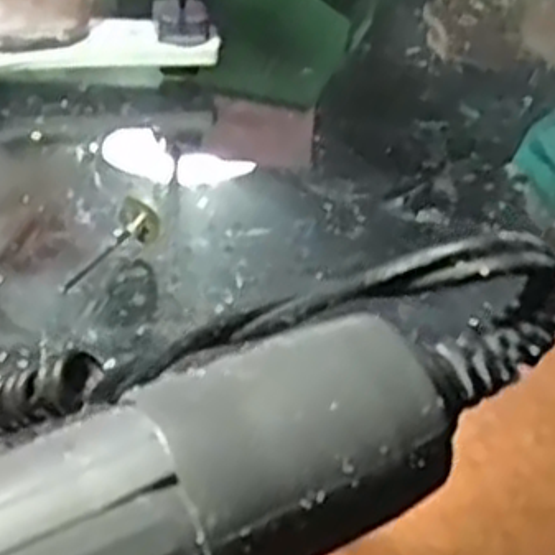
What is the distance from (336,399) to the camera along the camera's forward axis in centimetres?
13.2

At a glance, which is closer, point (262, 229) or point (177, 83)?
point (262, 229)

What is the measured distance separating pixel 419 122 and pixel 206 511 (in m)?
0.450

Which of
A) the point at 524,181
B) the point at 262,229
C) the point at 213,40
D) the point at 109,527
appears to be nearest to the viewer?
the point at 109,527

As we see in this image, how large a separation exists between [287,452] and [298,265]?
0.297 metres

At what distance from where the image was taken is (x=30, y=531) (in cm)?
12.0

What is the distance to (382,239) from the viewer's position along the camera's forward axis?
0.446m

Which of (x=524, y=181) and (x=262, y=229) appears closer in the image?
(x=262, y=229)

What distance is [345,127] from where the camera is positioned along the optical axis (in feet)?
1.789

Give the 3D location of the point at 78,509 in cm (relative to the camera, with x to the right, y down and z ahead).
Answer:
(-2.2, 2.5, 12.1)

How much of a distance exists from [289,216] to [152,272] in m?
0.071

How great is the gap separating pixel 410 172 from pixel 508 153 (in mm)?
55

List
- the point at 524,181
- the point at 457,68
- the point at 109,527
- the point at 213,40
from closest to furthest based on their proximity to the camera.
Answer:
the point at 109,527 < the point at 213,40 < the point at 457,68 < the point at 524,181

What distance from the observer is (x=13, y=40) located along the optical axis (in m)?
0.523

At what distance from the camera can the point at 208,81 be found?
79.3cm

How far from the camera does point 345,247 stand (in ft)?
1.452

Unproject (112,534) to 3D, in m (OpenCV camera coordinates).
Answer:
(-0.018, 0.028, 0.122)

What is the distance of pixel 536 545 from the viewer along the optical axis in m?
0.226

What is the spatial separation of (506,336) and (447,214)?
12.91 inches

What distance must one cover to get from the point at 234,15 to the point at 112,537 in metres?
0.670

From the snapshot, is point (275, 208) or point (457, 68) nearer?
point (275, 208)

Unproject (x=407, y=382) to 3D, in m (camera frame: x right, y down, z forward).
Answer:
(0.016, 0.013, 0.135)

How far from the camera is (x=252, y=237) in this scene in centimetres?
44.0
